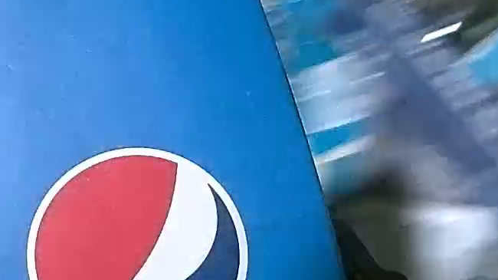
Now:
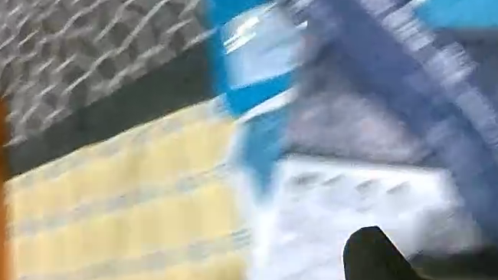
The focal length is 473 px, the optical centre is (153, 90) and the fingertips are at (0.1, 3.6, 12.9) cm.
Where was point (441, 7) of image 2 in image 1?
[491, 63]
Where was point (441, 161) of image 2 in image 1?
[488, 202]
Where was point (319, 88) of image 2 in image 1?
[388, 137]
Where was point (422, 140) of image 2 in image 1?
[473, 183]
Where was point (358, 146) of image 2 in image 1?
[420, 188]
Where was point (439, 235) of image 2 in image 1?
[488, 263]
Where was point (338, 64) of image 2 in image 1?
[404, 115]
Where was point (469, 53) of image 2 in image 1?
out of view
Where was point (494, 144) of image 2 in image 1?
out of view
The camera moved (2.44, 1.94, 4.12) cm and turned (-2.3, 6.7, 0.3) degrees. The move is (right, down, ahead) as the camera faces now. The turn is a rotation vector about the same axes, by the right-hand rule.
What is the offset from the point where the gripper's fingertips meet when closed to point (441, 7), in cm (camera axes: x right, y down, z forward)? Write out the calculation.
In image 1: (491, 63)
Lens distortion: too large to triangulate
Depth ≈ 23.9 cm
Right of the camera ≈ 17.0 cm
Down from the camera ≈ -4.9 cm
From the fingertips = (right, down, depth) - fingertips = (17.0, -4.9, 23.9) - (0.1, 3.6, 12.9) = (16.9, -8.5, 11.0) cm
Would closing now pinch that exact spot? no
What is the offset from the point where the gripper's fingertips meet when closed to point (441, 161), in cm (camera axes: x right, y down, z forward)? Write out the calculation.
In image 1: (488, 202)
Lens distortion: too large to triangulate
Depth ≈ 21.6 cm
Right of the camera ≈ 15.3 cm
Down from the camera ≈ 3.8 cm
From the fingertips = (right, down, depth) - fingertips = (15.3, 3.8, 21.6) - (0.1, 3.6, 12.9) = (15.2, 0.2, 8.7) cm
Would closing now pinch that exact spot? no
